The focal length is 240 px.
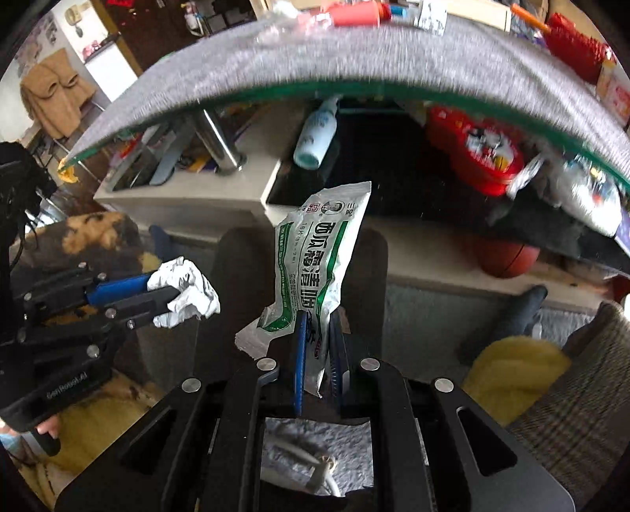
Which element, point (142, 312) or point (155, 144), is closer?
point (142, 312)

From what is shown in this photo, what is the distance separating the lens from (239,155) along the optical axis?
327mm

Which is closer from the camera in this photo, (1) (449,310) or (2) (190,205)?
(2) (190,205)

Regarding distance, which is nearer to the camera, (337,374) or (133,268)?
(337,374)

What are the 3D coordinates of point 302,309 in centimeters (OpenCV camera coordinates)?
(-0.6, 2.6, 12.6)

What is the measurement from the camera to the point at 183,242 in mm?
565

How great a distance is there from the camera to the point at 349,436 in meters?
0.35

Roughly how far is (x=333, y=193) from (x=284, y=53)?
14.0cm

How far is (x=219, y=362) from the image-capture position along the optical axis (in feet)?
0.73

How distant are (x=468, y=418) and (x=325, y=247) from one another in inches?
4.18

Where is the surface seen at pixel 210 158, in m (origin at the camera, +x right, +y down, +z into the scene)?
(-0.172, -0.167, 0.350)

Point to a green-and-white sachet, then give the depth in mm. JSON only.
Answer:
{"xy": [315, 271], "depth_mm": 129}

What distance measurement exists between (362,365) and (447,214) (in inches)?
9.59

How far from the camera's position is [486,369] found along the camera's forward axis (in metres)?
0.25

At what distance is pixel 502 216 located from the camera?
239mm

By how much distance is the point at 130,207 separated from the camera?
1.500 feet

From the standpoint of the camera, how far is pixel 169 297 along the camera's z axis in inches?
4.92

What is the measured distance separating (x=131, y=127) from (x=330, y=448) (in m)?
0.56
